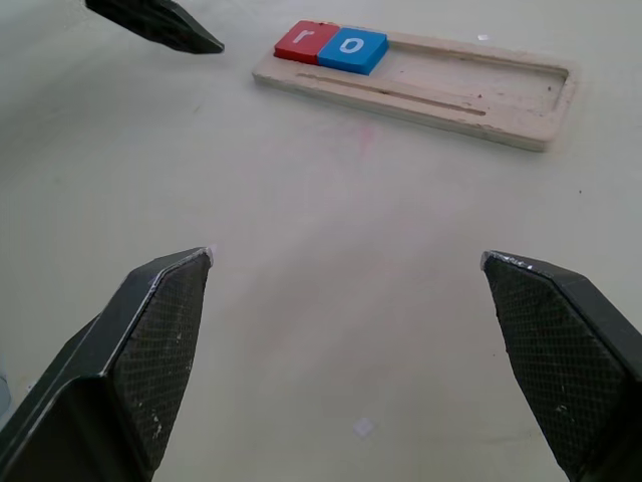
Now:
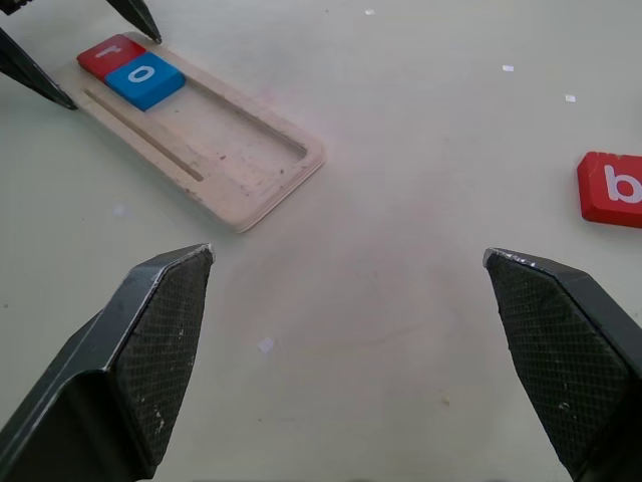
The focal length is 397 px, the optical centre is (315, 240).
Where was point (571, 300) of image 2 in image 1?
on the gripper
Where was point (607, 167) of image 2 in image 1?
out of view
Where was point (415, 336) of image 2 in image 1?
hidden
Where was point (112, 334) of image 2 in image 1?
on the gripper
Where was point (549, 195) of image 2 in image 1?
out of view
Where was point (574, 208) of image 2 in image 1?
out of view
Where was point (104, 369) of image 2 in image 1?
on the gripper
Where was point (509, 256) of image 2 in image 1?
on the gripper
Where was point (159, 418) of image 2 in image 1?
on the gripper
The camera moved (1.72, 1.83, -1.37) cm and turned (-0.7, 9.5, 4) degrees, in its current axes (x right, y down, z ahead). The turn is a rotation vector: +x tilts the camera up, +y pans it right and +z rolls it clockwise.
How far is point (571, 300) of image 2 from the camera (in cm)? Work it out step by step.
Match in image 1: it moves with the camera, so can't triangulate
Depth by eye ≈ 6.9 cm
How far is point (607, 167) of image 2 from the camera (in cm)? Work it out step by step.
Match in image 1: out of view, so can't triangulate
Depth by eye ≈ 16.1 cm
